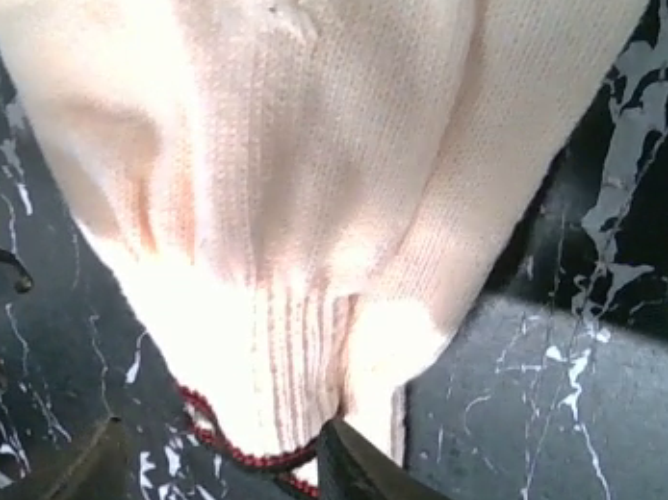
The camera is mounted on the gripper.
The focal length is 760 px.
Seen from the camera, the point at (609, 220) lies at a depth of 14.3 cm.
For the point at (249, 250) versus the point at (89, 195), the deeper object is the point at (89, 195).
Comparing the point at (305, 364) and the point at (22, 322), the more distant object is the point at (22, 322).
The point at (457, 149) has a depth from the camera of 14.8 cm.
